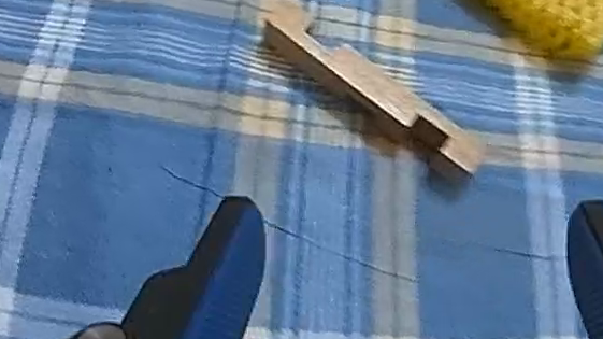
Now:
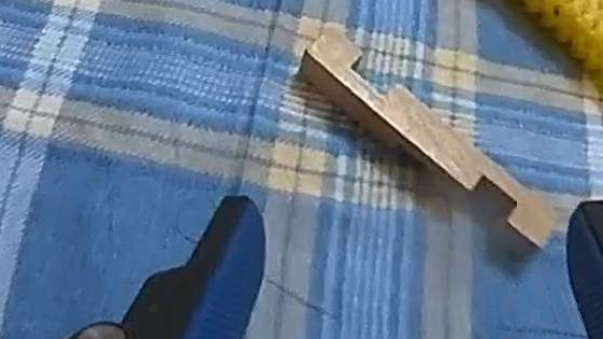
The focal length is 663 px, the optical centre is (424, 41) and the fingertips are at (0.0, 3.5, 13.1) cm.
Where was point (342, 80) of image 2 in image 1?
[300, 44]
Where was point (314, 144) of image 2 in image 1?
[277, 97]
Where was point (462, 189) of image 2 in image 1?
[404, 129]
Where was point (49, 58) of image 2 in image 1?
[54, 38]
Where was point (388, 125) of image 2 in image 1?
[339, 79]
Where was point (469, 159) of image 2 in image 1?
[409, 105]
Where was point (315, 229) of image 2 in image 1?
[279, 165]
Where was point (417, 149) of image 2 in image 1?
[364, 97]
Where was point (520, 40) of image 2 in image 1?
[453, 6]
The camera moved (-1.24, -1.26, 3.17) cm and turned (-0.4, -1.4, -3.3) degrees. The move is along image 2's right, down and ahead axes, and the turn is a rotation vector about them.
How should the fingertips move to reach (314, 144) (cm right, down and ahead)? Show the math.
Same point in image 1: (277, 97)
Lens distortion: small
With the camera's turn undone = (277, 97) rotated by (0.4, 1.4, 3.3) degrees = (291, 84)
Shift in y = 84 - 144 = -60 px
Pixels from centre = 84 - 41 = 43 px
Depth = (focal length × move down - pixels from centre × move ahead) / shift = (663 × (-1.26) - 43 × 3.17) / (-60) = (-835.38 - 136.31) / (-60) = -971.69 / (-60) = 16.2 cm
Right of the camera = (x - centre x) × depth / focal length = (314 - 424) × 16.2 / 663 = -2.7 cm
Down from the camera = (y - centre y) × depth / focal length = (144 - 41) × 16.2 / 663 = 2.5 cm
Offset = (right, down, depth) - fingertips = (-2.7, 2.5, 16.2) - (0.0, 3.5, 13.1) = (-2.7, -1.0, 3.1) cm
Would the fingertips close on that exact spot? no
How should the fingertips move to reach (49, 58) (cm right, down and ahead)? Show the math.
Same point in image 1: (54, 38)
Lens distortion: too large to triangulate
Depth ≈ 14.7 cm
Right of the camera ≈ -9.4 cm
Down from the camera ≈ 0.4 cm
Offset = (right, down, depth) - fingertips = (-9.4, 0.4, 14.7) - (0.0, 3.5, 13.1) = (-9.4, -3.1, 1.6) cm
Would the fingertips close on that exact spot? no
